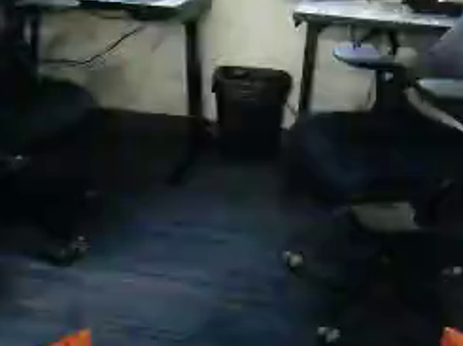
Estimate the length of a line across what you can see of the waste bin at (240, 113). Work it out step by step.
Physical span: about 33.6 cm
Opposite edges: (216, 113), (284, 113)
Span in pixels = 284 - 216 = 68 px
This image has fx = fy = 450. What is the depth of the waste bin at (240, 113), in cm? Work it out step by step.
Distance = focal length * physical span / span in pixels = 450 * 33.6 / 68 = 222.4 cm
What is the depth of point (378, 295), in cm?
151.8
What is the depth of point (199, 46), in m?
2.14
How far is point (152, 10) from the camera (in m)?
1.67
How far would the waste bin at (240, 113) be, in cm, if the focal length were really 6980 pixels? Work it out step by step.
Distance = focal length * physical span / span in pixels = 6980 * 33.6 / 68 = 3448.9 cm
